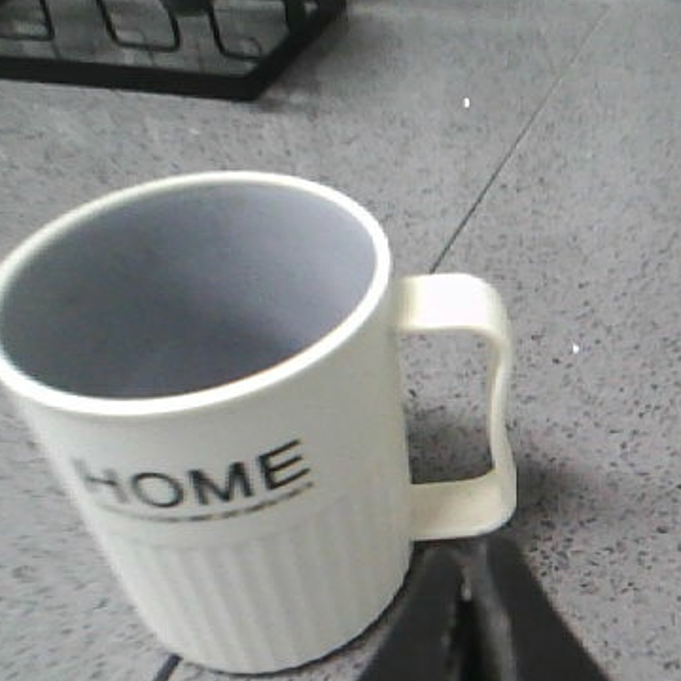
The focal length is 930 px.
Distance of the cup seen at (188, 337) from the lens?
The camera sees the cup seen at (188, 337) at a depth of 23 cm.

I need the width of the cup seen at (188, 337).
For the cup seen at (188, 337), the width is 9 cm.

